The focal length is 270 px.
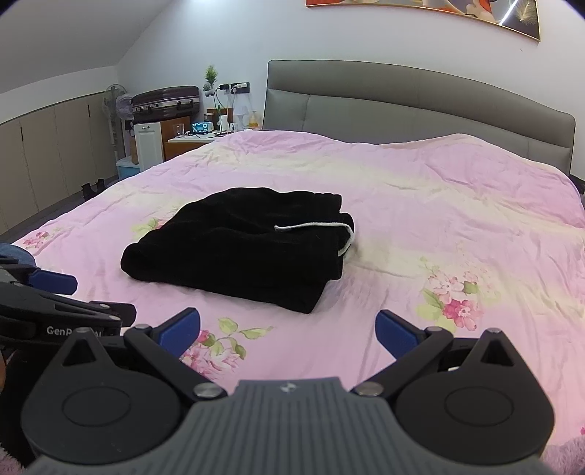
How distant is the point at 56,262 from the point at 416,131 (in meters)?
1.49

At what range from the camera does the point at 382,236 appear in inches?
21.00

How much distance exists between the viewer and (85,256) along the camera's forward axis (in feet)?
1.42

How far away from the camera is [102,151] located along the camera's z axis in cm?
242.8

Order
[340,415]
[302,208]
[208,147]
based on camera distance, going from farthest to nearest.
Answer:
[208,147] > [302,208] > [340,415]

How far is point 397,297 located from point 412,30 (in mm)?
1620

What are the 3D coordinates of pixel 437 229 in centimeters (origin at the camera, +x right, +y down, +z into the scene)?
(34.0, -3.7, 55.9)

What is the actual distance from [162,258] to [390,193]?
616mm

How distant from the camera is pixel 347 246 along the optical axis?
0.40 m

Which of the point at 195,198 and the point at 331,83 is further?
the point at 331,83

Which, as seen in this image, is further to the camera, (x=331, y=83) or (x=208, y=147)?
(x=331, y=83)

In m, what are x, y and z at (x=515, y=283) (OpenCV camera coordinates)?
(0.439, 0.073, 0.389)

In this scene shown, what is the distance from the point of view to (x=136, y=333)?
79 millimetres

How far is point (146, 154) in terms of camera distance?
6.317 ft

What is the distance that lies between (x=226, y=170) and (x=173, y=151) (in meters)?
1.18

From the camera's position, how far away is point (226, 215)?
1.523 feet

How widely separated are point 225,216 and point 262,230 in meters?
0.08

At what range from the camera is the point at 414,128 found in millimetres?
1186

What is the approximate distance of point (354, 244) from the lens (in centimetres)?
50.5

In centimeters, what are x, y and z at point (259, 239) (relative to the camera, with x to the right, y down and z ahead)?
(-4.1, -0.8, 39.2)

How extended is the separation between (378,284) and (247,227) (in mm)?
228

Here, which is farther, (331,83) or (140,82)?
(140,82)

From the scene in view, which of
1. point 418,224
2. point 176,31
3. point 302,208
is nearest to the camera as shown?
point 302,208
